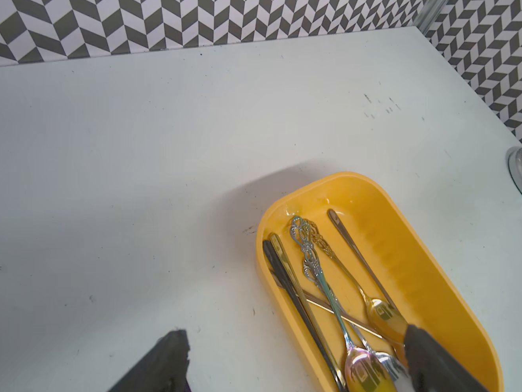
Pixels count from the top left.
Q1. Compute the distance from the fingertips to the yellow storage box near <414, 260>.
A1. 24.4 cm.

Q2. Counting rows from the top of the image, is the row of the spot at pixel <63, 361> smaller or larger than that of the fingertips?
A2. Larger.

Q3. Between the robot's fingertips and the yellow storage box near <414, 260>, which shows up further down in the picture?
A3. The robot's fingertips.

